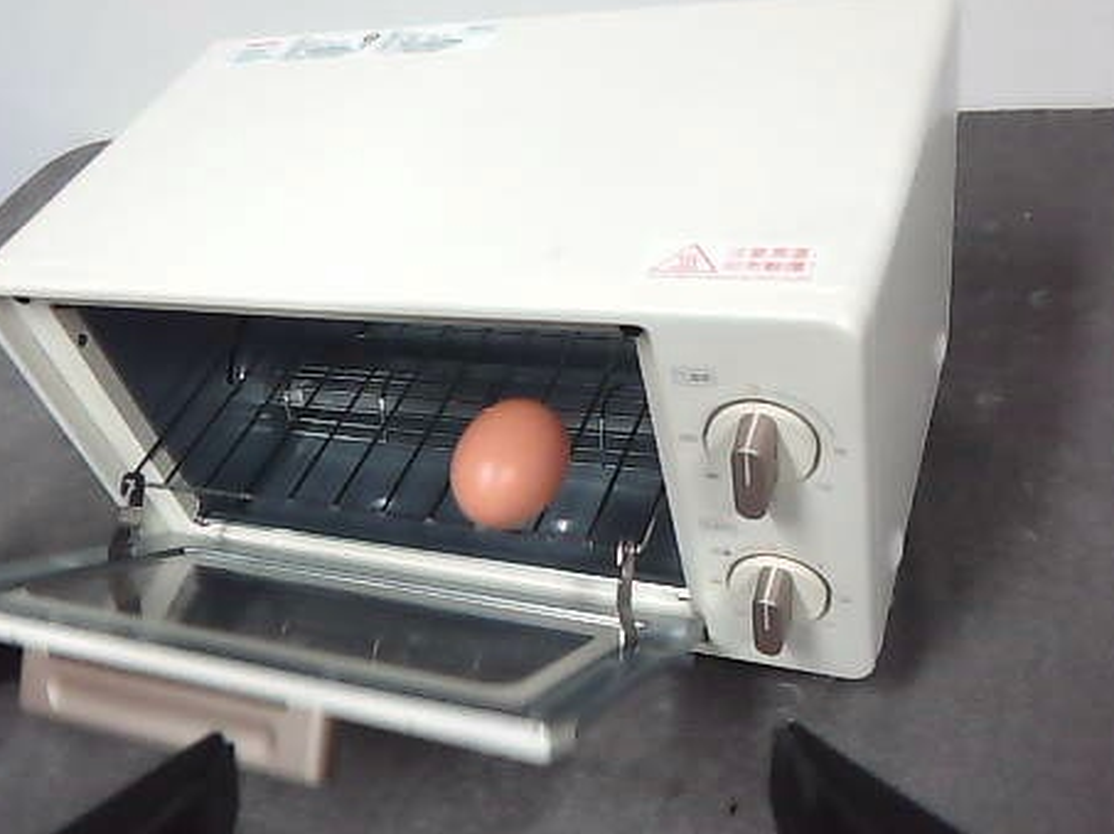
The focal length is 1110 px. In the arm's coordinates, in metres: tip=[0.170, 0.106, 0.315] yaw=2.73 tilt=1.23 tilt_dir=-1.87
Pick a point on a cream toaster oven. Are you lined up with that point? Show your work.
Cream toaster oven: at (557, 158)
Going straight down, the gripper lands: below the picture
Offset right in the picture ~ -0.004 m
Offset up in the picture ~ 0.314 m
Picture right, in the arm's axes = (cos(yaw), sin(yaw)) = (cos(2.73), sin(2.73)) = (-0.916, 0.400)
Picture up, in the arm's axes = (-sin(yaw), cos(yaw)) = (-0.400, -0.916)
Move = offset right * picture right + offset up * picture up = -0.004 * (-0.916, 0.400) + 0.314 * (-0.400, -0.916) = (-0.122, -0.289) m
Target = tip + move = (0.170, 0.106) + (-0.122, -0.289) = (0.048, -0.183) m
Length of the move = sqrt((-0.122)**2 + (-0.289)**2) = 0.314 m
Lined up (within 0.02 m)? 0.314 >= 0.02, so no
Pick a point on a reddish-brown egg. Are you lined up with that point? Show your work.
Reddish-brown egg: at (507, 461)
Going straight down, the gripper lands: below the picture
Offset right in the picture ~ -0.047 m
Offset up in the picture ~ 0.250 m
Picture right, in the arm's axes = (cos(yaw), sin(yaw)) = (cos(2.73), sin(2.73)) = (-0.916, 0.400)
Picture up, in the arm's axes = (-sin(yaw), cos(yaw)) = (-0.400, -0.916)
Move = offset right * picture right + offset up * picture up = -0.047 * (-0.916, 0.400) + 0.250 * (-0.400, -0.916) = (-0.057, -0.248) m
Target = tip + move = (0.170, 0.106) + (-0.057, -0.248) = (0.113, -0.142) m
Length of the move = sqrt((-0.057)**2 + (-0.248)**2) = 0.254 m
Lined up (within 0.02 m)? 0.254 >= 0.02, so no
